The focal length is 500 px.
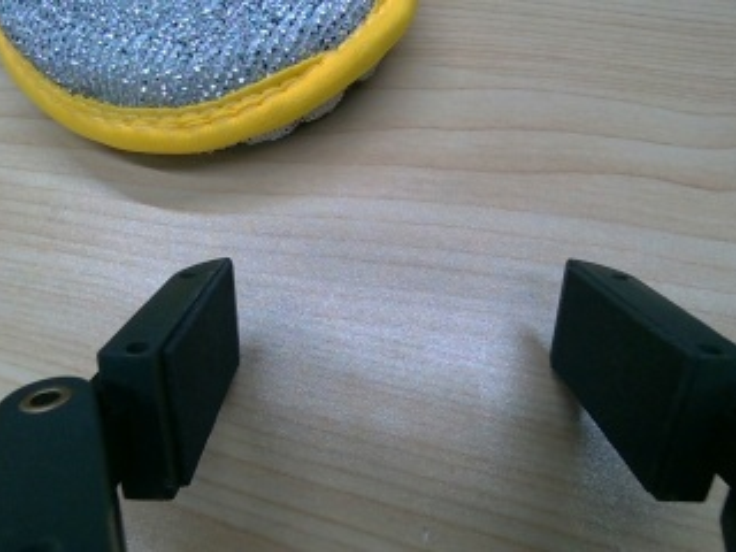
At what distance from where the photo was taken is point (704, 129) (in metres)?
0.146

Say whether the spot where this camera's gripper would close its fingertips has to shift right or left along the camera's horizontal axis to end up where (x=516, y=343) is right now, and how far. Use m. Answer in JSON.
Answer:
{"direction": "right", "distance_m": 0.028}

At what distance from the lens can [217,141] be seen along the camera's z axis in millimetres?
119

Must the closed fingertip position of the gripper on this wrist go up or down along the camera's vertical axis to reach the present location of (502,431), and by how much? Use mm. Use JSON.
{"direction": "down", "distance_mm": 26}

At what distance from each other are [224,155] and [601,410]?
4.26 inches

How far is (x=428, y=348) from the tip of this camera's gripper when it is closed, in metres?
0.013

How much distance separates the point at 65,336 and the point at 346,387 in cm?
6.5

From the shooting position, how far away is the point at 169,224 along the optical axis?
12.6cm

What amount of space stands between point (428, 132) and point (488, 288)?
0.050m

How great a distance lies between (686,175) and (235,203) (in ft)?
0.401

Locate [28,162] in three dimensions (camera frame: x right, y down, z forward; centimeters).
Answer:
(-9.2, -3.1, 13.2)

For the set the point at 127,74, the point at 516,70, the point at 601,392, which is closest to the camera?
the point at 601,392

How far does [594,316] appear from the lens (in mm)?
83

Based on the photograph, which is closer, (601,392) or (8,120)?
(601,392)

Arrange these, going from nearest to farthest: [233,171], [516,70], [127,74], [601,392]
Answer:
[601,392], [127,74], [233,171], [516,70]

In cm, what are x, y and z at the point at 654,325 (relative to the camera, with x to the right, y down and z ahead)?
(4.0, 0.7, 7.1)

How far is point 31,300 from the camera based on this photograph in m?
0.115

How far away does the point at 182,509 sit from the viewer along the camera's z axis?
0.097 metres

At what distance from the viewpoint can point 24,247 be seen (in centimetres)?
12.1

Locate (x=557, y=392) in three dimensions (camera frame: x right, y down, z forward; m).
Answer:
(0.041, 0.025, 0.110)

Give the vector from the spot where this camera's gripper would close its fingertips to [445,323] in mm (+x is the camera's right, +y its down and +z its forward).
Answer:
(12, 4, 4)

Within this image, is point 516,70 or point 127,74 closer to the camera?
point 127,74

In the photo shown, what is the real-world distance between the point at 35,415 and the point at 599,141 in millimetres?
145

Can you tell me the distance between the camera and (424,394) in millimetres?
109

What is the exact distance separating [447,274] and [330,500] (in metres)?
0.057

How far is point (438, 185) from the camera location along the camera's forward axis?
13.4cm
